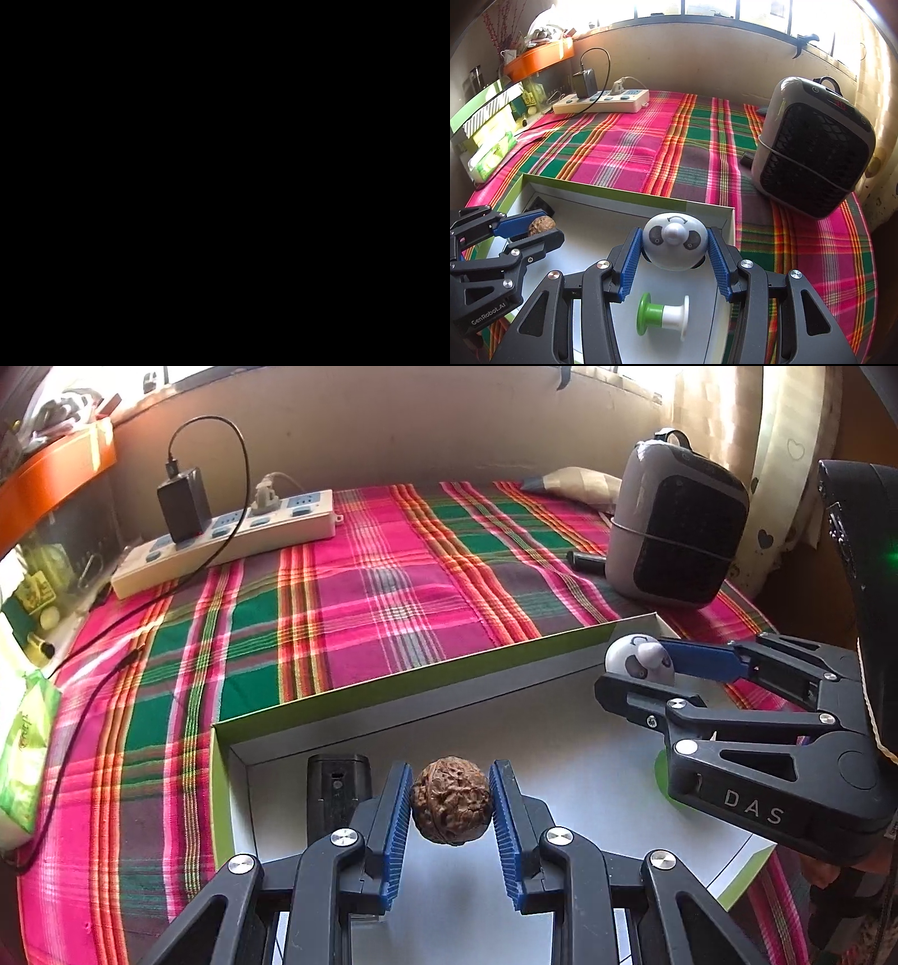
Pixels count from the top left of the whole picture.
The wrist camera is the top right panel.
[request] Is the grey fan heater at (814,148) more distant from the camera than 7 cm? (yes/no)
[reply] Yes
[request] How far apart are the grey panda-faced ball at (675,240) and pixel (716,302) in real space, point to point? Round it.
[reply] 6 cm
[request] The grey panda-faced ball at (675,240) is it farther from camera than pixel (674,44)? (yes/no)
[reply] No
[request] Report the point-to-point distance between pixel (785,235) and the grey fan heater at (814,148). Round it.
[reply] 9 cm
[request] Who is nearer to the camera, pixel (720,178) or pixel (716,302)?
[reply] Pixel (716,302)
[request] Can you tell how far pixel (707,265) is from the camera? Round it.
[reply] 13 cm
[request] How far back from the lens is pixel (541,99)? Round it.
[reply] 37 cm
